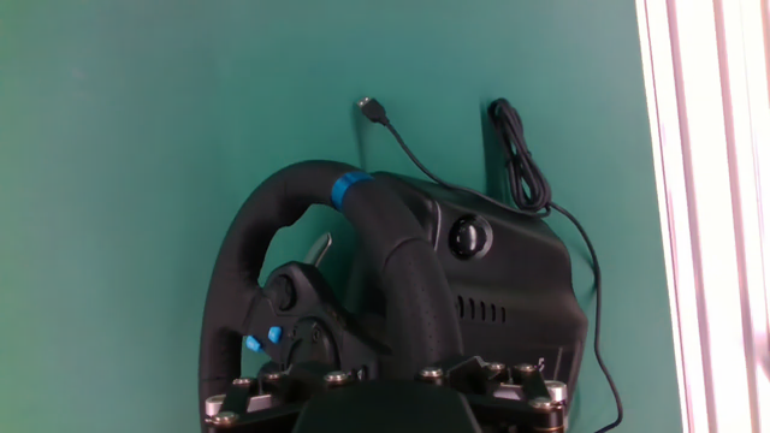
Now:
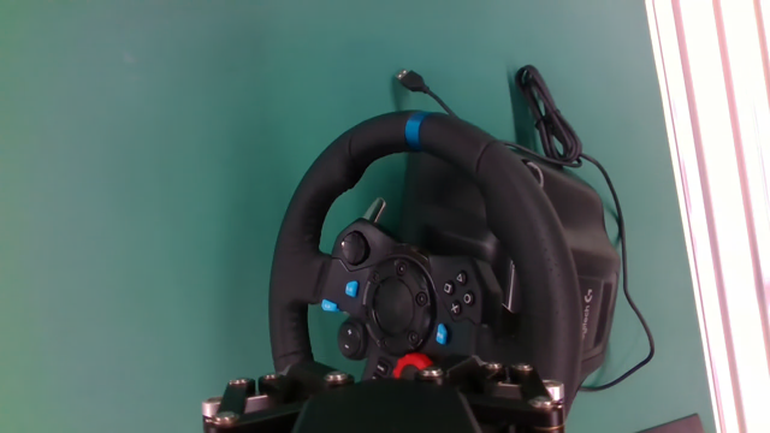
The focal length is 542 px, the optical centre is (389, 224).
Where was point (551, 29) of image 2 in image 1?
[531, 58]
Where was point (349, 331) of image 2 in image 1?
hidden
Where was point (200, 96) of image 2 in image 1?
[148, 111]
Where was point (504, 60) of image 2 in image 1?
[479, 92]
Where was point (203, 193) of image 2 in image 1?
[148, 214]
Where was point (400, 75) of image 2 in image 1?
[361, 102]
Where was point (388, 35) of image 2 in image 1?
[351, 56]
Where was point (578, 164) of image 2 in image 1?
[545, 212]
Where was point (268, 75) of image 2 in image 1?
[221, 92]
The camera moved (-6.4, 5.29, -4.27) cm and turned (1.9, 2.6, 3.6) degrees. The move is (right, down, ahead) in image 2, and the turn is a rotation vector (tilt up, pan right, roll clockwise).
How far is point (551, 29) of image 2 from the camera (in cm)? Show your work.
In image 1: (531, 58)
Lens distortion: small
Without the rotation = (531, 58) rotated by (-1.9, -2.6, -3.6) degrees = (494, 71)
Disparity in x = 494 − 551 = -57 px
Pixels from centre = 494 − 389 = 105 px
Depth = (focal length × move right − pixels from centre × move ahead) ÷ disparity = (542 × (-6.4) − 105 × (-4.27)) ÷ (-57) = (-3468.8 − (-448.35)) ÷ (-57) = -3020.45 ÷ (-57) = 53.0 cm
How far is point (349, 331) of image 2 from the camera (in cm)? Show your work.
In image 1: hidden, so can't triangulate
Depth ≈ 40.6 cm
